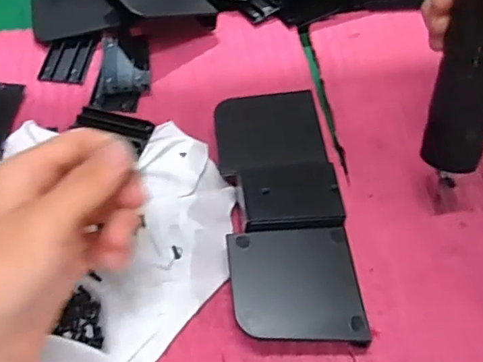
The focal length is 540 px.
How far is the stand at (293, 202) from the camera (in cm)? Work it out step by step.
Edge pixels: (275, 93), (304, 340)
Real size ~ 15.4 cm
Size in pixels = sqrt((304 - 275)**2 + (340 - 93)**2) = 249 px
Distance = focal length * real size / size in pixels = 540 * 15.4 / 249 = 33.4 cm
